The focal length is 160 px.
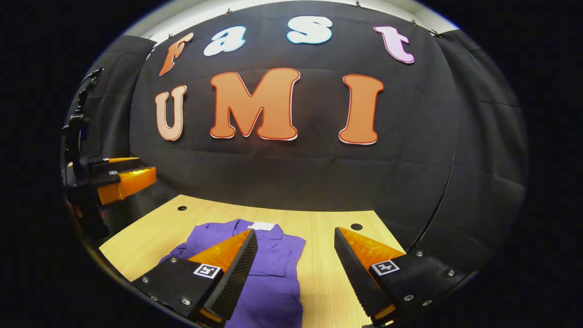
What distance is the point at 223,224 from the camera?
56.3cm

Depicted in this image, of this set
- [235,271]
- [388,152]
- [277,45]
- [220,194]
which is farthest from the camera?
[220,194]

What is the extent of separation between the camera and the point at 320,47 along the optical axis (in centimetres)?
45.3

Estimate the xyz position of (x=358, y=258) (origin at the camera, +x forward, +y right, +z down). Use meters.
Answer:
(0.085, 0.047, 0.075)

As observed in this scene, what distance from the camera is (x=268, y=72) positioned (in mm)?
497

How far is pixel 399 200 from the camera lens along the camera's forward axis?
665mm

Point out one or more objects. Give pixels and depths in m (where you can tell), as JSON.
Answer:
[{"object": "wooden table", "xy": [156, 231]}, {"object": "purple garment", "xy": [270, 283], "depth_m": 0.300}]

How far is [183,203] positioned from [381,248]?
90.4cm

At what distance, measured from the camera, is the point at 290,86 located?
51.3cm

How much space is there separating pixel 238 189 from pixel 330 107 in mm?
570

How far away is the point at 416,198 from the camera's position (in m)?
0.64

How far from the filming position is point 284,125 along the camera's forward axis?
0.57 meters

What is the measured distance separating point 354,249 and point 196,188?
33.45 inches

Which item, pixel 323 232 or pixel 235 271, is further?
pixel 323 232

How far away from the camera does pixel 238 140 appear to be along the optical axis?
608 millimetres

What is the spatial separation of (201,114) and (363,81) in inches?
26.76

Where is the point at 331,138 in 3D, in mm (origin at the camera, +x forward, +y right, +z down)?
(585, 153, -110)

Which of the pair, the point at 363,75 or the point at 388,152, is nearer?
the point at 363,75
